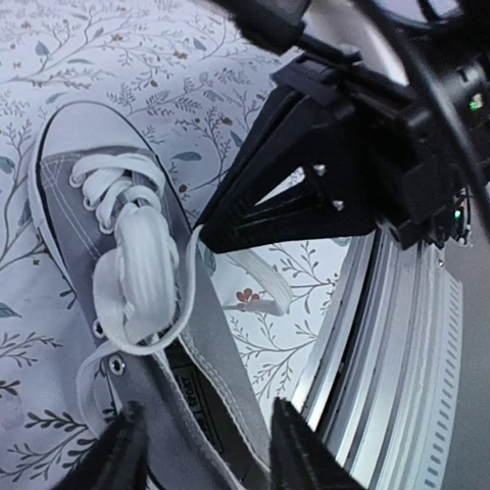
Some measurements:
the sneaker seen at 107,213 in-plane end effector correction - 4.7 cm to the left and 3.1 cm up
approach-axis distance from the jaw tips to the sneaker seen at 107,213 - 8.5 cm
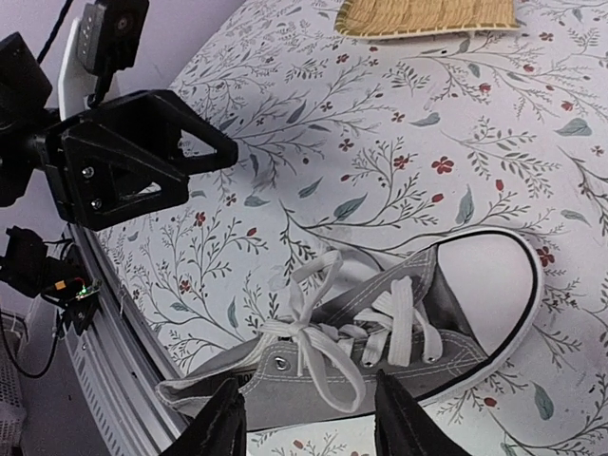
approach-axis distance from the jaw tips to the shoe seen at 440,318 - 6.1 cm
